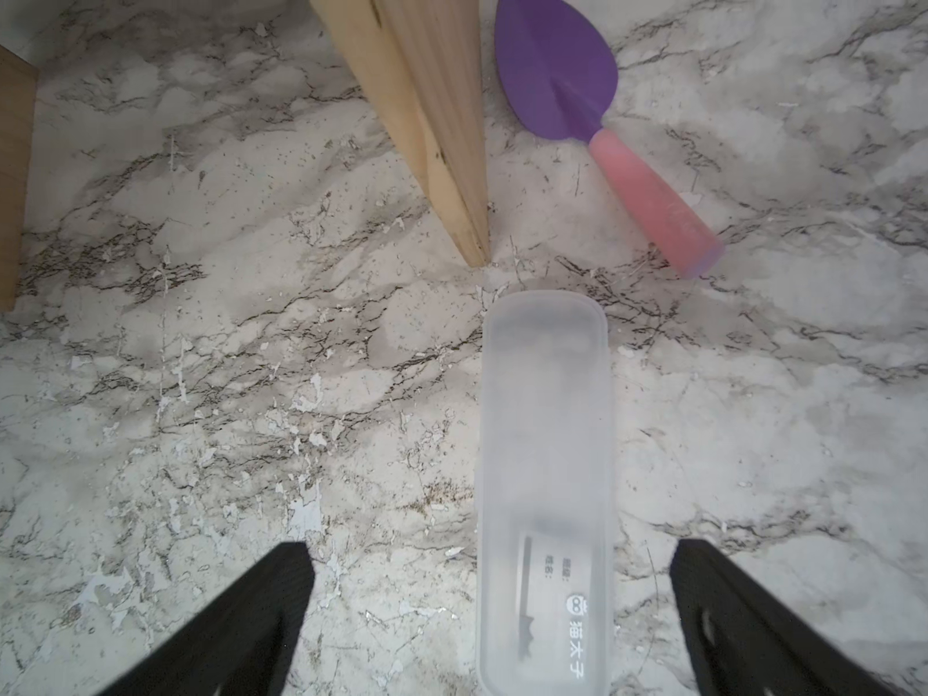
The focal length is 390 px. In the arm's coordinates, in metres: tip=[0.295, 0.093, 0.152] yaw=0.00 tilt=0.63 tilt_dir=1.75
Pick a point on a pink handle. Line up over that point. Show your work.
Pink handle: pixel (672, 225)
Where the gripper would land: (512, 475)
Gap right in the picture: about 0.088 m
Gap up in the picture: about 0.128 m
Picture right, in the arm's axes = (cos(yaw), sin(yaw)) = (cos(0.00), sin(0.00)) = (1.000, 0.000)
Picture up, in the arm's axes = (-sin(yaw), cos(yaw)) = (0.000, 1.000)
Move = gap right * picture right + gap up * picture up = 0.088 * (1.000, 0.000) + 0.128 * (0.000, 1.000) = (0.088, 0.128) m
Goal = tip + move = (0.295, 0.093) + (0.088, 0.128) = (0.383, 0.221) m
Distance to move = sqrt(0.088^2 + 0.128^2) = 0.155 m
Lined up before moving (within 0.02 m)? 0.155 >= 0.02, so no
